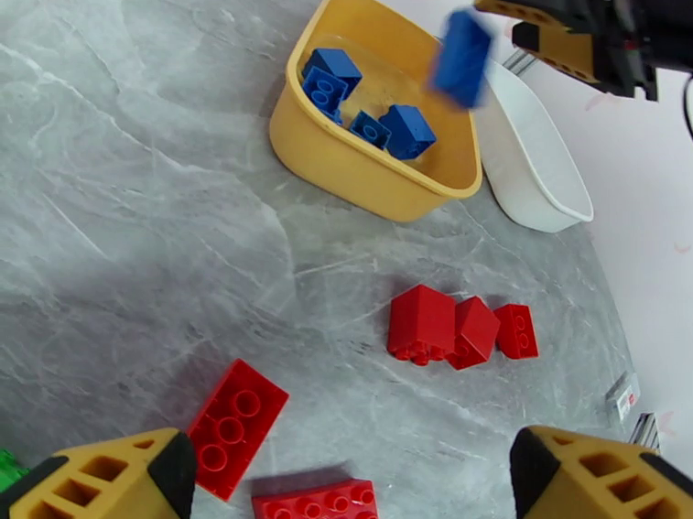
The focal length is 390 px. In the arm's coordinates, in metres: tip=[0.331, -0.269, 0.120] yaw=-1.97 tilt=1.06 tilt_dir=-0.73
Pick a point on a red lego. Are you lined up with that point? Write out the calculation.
Red lego: pixel (230, 427)
Where the gripper would land, going straight down: (257, 448)
Offset right in the image ≈ -0.012 m
Offset up in the image ≈ 0.009 m
Image right, in the arm's axes = (cos(yaw), sin(yaw)) = (cos(-1.97), sin(-1.97)) = (-0.389, -0.921)
Image up, in the arm's axes = (-sin(yaw), cos(yaw)) = (0.921, -0.389)
Move = offset right × image right + offset up × image up = -0.012 × (-0.389, -0.921) + 0.009 × (0.921, -0.389) = (0.013, 0.008) m
Target = tip + move = (0.331, -0.269) + (0.013, 0.008) = (0.344, -0.261) m
Length of the move = √(0.013² + 0.008²) = 0.015 m
Lined up (within 0.02 m)? 0.015 < 0.02, so yes
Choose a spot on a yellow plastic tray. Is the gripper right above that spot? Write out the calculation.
Yellow plastic tray: pixel (393, 51)
Where the gripper would land, going straight down: (257, 448)
Offset right in the image ≈ 0.097 m
Offset up in the image ≈ 0.388 m
Image right, in the arm's axes = (cos(yaw), sin(yaw)) = (cos(-1.97), sin(-1.97)) = (-0.389, -0.921)
Image up, in the arm's axes = (-sin(yaw), cos(yaw)) = (0.921, -0.389)
Move = offset right × image right + offset up × image up = 0.097 × (-0.389, -0.921) + 0.388 × (0.921, -0.389) = (0.320, -0.240) m
Target = tip + move = (0.331, -0.269) + (0.320, -0.240) = (0.651, -0.509) m
Length of the move = √(0.320² + (-0.240)²) = 0.400 m
Lined up (within 0.02 m)? 0.400 ≥ 0.02, so no
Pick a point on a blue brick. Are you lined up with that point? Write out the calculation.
Blue brick: pixel (413, 136)
Where the gripper would land, going straight down: (257, 448)
Offset right in the image ≈ 0.099 m
Offset up in the image ≈ 0.237 m
Image right, in the arm's axes = (cos(yaw), sin(yaw)) = (cos(-1.97), sin(-1.97)) = (-0.389, -0.921)
Image up, in the arm's axes = (-sin(yaw), cos(yaw)) = (0.921, -0.389)
Move = offset right × image right + offset up × image up = 0.099 × (-0.389, -0.921) + 0.237 × (0.921, -0.389) = (0.180, -0.183) m
Target = tip + move = (0.331, -0.269) + (0.180, -0.183) = (0.511, -0.452) m
Length of the move = √(0.180² + (-0.183)²) = 0.257 m
Lined up (within 0.02 m)? 0.257 ≥ 0.02, so no
